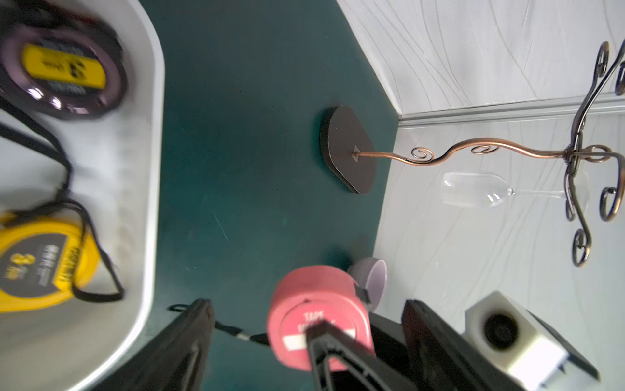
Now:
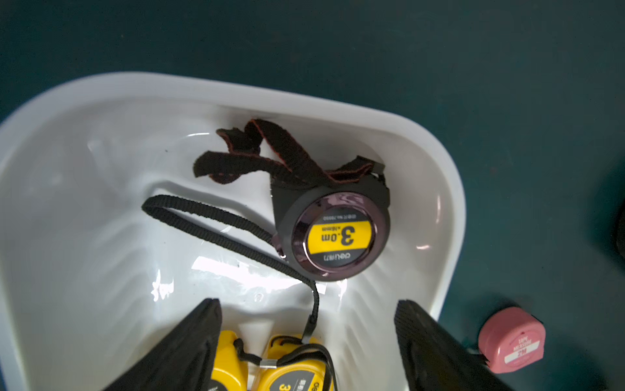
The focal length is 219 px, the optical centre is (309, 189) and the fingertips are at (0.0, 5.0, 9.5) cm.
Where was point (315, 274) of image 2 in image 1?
[44, 104]
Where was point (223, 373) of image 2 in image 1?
out of view
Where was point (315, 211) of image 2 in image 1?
[30, 33]
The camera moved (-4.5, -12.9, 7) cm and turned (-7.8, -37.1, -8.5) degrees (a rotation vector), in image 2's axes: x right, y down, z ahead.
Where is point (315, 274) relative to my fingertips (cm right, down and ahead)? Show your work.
Same point in image 1: (44, 104)
Lens distortion: small
With the camera's turn undone = (44, 104) rotated by (7.8, 37.1, 8.5) degrees = (262, 86)
Disparity in y = 86 - 274 = -188 px
Pixels from centre = 86 - 189 = -103 px
Depth = (focal length * move down - pixels from centre * move ahead) / disparity = (219 * (-12.9) - (-103) * 7) / (-188) = (-2825.1 - (-721)) / (-188) = -2104.1 / (-188) = 11.2 cm
Right of the camera ~ 0.3 cm
Down from the camera ~ 4.1 cm
From the fingertips = (right, down, depth) - fingertips = (0.3, 4.1, 11.2) - (0.0, 5.0, 9.5) = (0.3, -0.9, 1.7) cm
Between the fingers? no
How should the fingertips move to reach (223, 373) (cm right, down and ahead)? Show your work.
Same point in image 1: out of view, so can't triangulate
Depth ~ 13.4 cm
Right of the camera ~ -5.3 cm
Down from the camera ~ 10.6 cm
From the fingertips = (right, down, depth) - fingertips = (-5.3, 10.6, 13.4) - (0.0, 5.0, 9.5) = (-5.3, 5.6, 3.9) cm
Between the fingers? no
